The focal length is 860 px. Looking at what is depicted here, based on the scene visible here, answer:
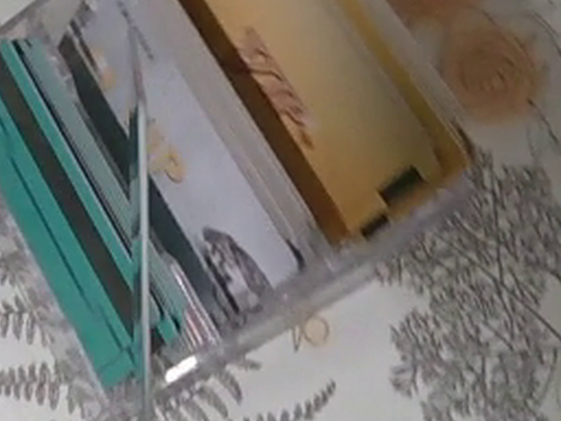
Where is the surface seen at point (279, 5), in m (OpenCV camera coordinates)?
(0.000, -0.048, 0.199)

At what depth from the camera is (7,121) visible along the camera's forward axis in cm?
22.0

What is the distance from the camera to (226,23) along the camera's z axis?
213 mm

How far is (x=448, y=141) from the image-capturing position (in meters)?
0.18

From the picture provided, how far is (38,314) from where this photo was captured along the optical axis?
259 millimetres

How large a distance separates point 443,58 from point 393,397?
0.10m

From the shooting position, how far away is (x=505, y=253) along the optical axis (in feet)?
0.84

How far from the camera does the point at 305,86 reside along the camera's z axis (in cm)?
20.2

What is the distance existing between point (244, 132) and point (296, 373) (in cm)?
8.4

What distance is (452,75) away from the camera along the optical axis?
0.26 meters

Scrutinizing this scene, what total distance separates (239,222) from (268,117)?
0.03 metres

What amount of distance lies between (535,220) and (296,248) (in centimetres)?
9.0

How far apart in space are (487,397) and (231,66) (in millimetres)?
116

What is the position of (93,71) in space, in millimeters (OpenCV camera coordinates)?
(-51, -38, 227)

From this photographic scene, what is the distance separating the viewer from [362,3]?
0.19 meters

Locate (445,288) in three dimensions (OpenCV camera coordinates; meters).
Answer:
(0.046, 0.021, 0.255)

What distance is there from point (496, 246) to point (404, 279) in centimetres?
2.7

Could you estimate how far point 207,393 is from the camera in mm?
254
